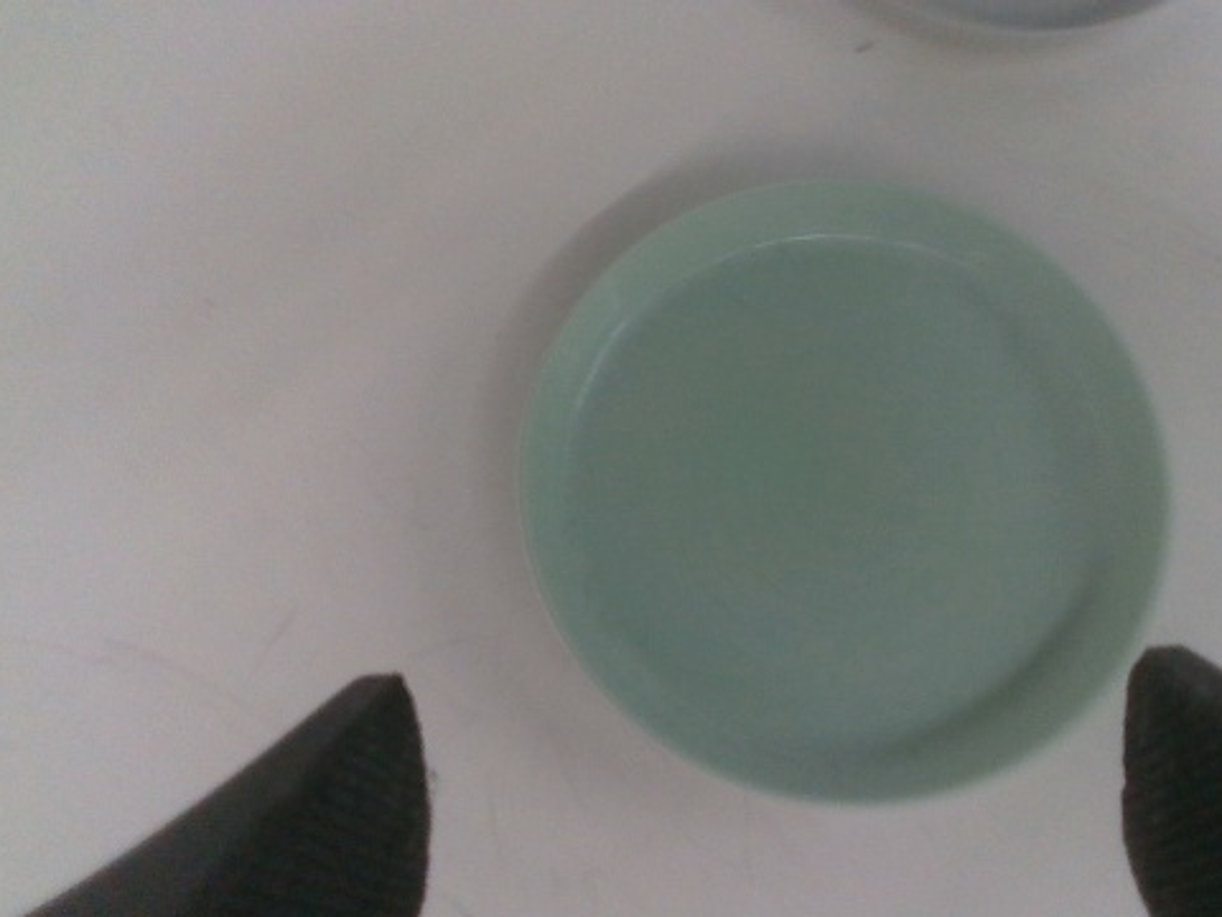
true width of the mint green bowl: 200 mm.
